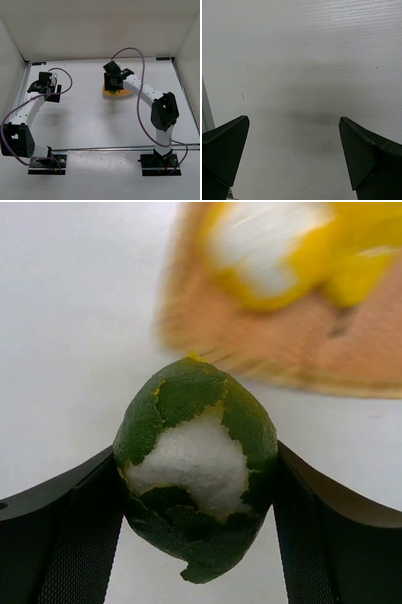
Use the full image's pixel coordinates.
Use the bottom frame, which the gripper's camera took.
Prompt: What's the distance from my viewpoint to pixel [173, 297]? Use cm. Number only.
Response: 23.1

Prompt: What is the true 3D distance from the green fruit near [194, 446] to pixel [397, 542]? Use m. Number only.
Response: 0.063

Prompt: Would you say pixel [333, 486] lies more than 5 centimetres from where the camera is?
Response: Yes

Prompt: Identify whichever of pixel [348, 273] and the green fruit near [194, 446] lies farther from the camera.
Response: pixel [348, 273]

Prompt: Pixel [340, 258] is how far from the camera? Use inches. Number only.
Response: 7.1

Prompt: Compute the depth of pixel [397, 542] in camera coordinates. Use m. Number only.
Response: 0.044

